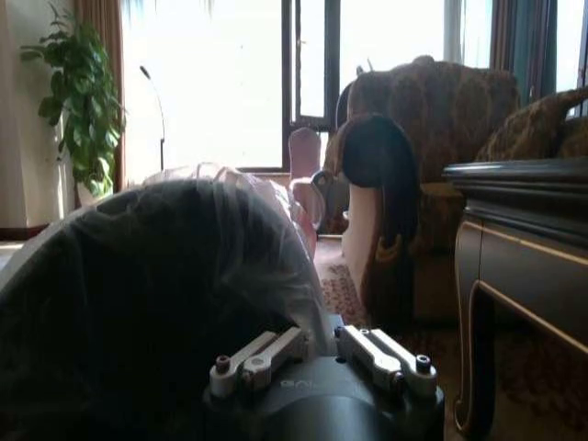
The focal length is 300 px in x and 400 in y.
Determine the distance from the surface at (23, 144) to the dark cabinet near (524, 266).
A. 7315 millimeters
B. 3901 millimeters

B

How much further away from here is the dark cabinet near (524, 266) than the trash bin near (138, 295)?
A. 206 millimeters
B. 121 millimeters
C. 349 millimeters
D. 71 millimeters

C

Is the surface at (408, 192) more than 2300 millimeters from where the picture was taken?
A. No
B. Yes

A

